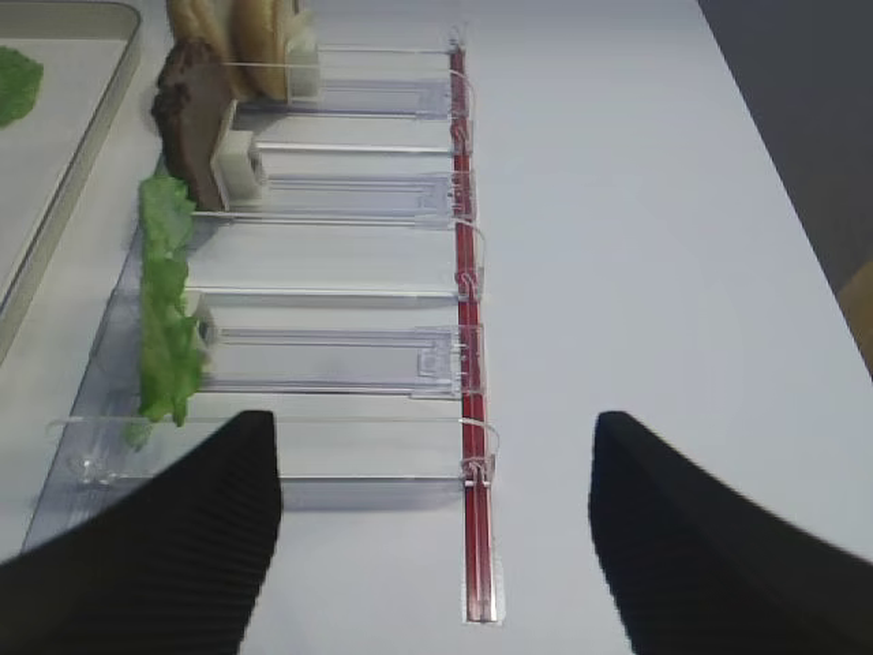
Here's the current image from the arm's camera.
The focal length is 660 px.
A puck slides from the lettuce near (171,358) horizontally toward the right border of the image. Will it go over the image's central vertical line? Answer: yes
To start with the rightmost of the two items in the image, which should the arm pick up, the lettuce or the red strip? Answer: the red strip
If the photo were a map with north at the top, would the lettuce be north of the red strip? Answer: yes
